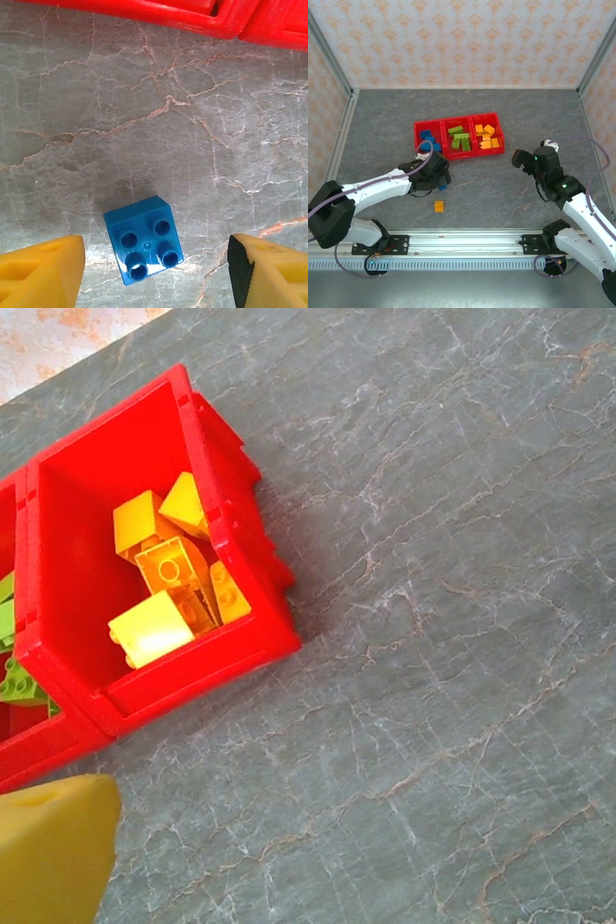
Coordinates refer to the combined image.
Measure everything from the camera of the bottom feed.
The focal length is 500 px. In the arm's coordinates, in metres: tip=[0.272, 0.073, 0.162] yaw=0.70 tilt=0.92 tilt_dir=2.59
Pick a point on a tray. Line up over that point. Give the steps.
Tray: pixel (214, 655)
Spot straight below the gripper: (502, 813)
Offset right in the image ≈ -0.130 m
Offset up in the image ≈ 0.075 m
Image right, in the arm's axes = (cos(yaw), sin(yaw)) = (cos(0.70), sin(0.70)) = (0.765, 0.644)
Image up, in the arm's axes = (-sin(yaw), cos(yaw)) = (-0.644, 0.765)
Move = offset right × image right + offset up × image up = -0.130 × (0.765, 0.644) + 0.075 × (-0.644, 0.765) = (-0.148, -0.026) m
Target = tip + move = (0.272, 0.073) + (-0.148, -0.026) = (0.124, 0.047) m
Length of the move = √((-0.148)² + (-0.026)²) = 0.150 m
Lined up to begin with (within 0.02 m)? 0.150 ≥ 0.02, so no
